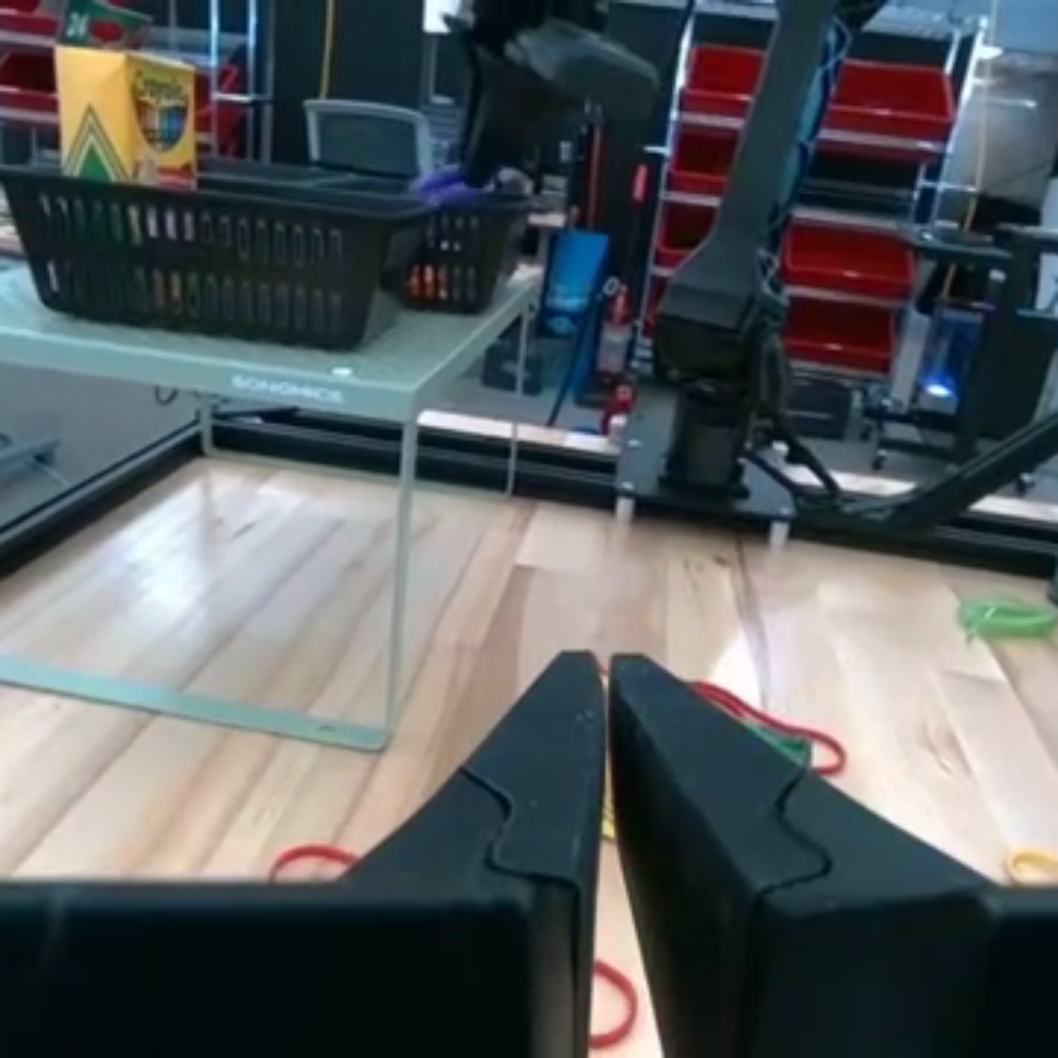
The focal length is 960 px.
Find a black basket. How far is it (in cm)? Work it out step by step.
Position in the image: (251, 263)
Edges: (196, 331), (212, 190)
Size in pixels = sqrt((212 - 196)**2 + (331 - 190)**2) = 142 px
True size ~ 5.3 cm
Distance from the camera = focal length * true size / size in pixels = 960 * 5.3 / 142 = 35.8 cm
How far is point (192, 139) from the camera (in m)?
0.415
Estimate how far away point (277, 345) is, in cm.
36.9
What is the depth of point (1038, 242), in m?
3.333
